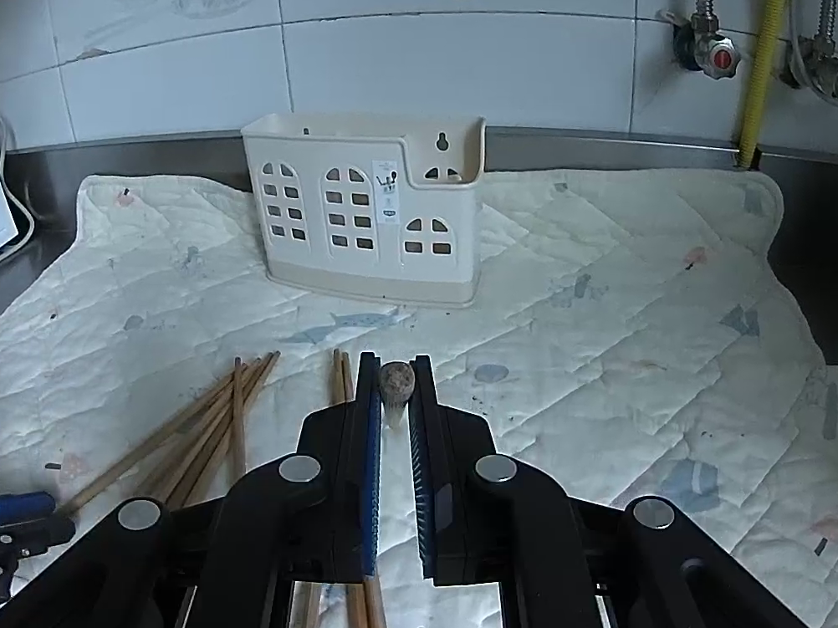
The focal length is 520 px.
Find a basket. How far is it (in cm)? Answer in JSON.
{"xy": [368, 202], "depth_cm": 38.9}
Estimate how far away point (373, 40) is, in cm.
45.1
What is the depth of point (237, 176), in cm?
52.4
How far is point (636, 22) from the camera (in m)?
0.39
